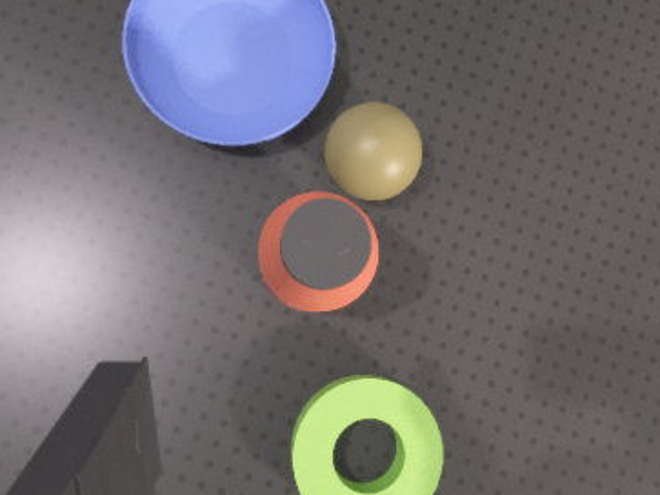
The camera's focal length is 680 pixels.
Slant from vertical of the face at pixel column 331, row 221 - 90 degrees
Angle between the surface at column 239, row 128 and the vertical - 55 degrees
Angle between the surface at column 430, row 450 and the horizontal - 0 degrees
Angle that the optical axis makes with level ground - 82 degrees
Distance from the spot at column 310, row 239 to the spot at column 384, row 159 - 7.7 cm
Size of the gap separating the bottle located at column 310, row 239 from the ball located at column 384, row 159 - 1.2 cm
